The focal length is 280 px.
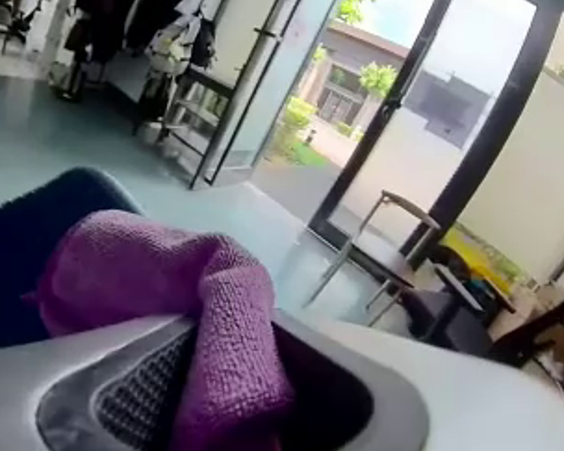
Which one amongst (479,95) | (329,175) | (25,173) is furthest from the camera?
(329,175)

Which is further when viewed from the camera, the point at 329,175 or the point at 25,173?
the point at 329,175

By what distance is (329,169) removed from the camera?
7.491 feet

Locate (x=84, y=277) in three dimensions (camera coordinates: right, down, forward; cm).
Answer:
(-8.4, 2.6, 10.5)

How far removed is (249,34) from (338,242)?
6.550 ft

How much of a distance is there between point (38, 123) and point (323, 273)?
2.405 m

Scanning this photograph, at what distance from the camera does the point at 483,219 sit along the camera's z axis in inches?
72.12

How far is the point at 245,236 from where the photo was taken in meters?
1.843

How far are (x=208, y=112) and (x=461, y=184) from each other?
82.14 inches

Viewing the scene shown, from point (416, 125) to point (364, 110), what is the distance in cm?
41.0

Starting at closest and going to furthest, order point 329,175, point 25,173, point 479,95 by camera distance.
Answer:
point 25,173
point 479,95
point 329,175

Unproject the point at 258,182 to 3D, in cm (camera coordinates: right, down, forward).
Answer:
(-21.5, -40.0, 262.4)

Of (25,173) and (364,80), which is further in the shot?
(364,80)

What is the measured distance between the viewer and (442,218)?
1.903m

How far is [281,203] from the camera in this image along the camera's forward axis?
2.561 meters

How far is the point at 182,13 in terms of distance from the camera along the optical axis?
183.5cm

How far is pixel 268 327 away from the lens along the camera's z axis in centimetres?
9.1

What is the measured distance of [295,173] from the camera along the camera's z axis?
2433mm

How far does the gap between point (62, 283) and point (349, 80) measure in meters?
2.354

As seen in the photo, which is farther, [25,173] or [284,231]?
[284,231]

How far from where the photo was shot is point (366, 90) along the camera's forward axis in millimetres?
2001

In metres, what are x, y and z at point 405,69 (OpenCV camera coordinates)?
(0.921, -1.070, 1.767)

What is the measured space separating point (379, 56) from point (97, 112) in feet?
8.566
